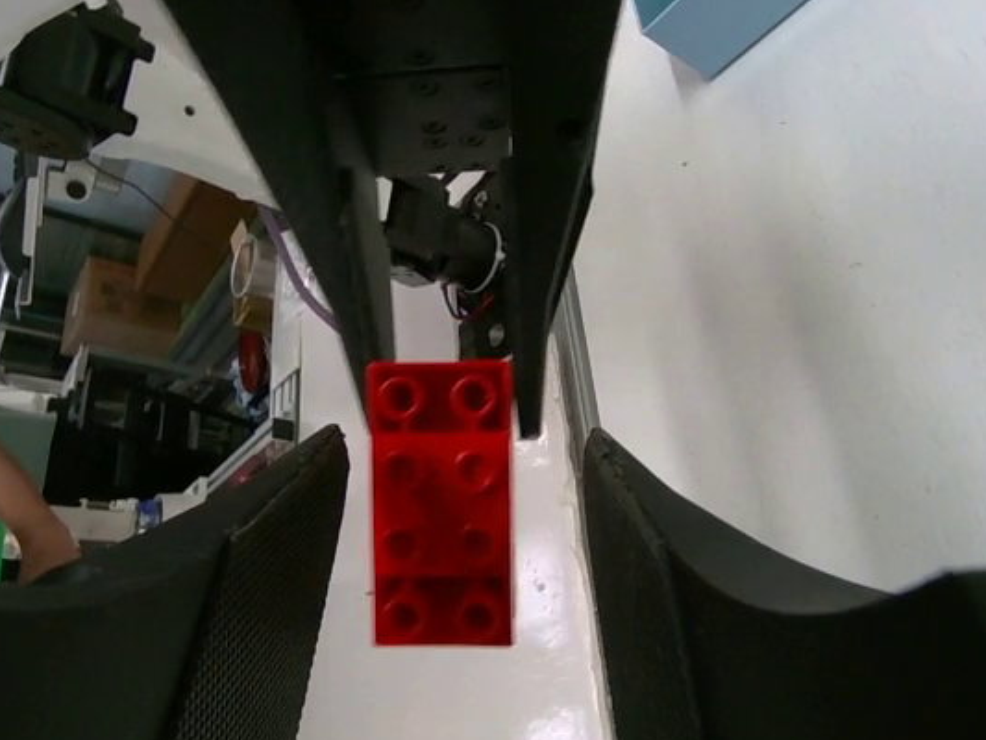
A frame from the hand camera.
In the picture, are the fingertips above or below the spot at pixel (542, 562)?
above
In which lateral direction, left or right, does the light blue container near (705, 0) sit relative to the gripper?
right
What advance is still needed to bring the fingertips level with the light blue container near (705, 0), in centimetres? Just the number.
37.6
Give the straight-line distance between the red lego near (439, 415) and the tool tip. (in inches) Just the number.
0.6
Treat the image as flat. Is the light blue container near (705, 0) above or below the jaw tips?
above
